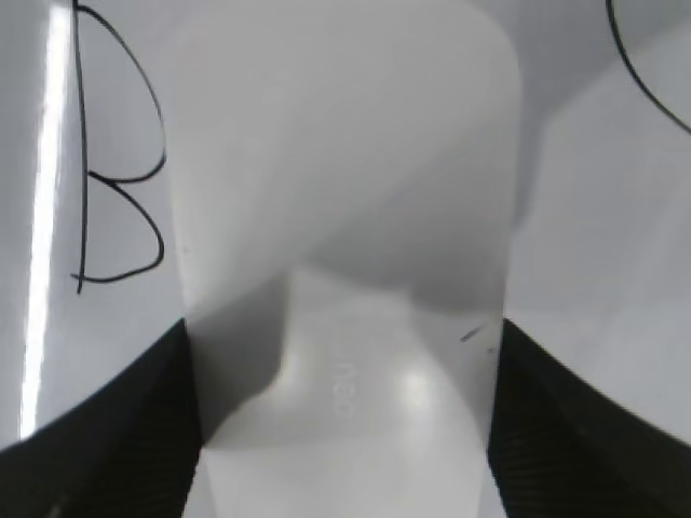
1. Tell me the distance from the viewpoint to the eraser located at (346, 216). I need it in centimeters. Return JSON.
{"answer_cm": 9}
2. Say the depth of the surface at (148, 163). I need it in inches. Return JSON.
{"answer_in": 7}
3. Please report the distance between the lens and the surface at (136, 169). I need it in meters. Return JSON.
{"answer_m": 0.18}
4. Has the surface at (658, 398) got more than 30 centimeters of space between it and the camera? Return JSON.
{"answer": false}
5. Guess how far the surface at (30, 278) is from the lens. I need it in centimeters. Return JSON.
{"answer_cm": 20}
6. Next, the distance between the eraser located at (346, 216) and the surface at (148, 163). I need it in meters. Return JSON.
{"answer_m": 0.11}
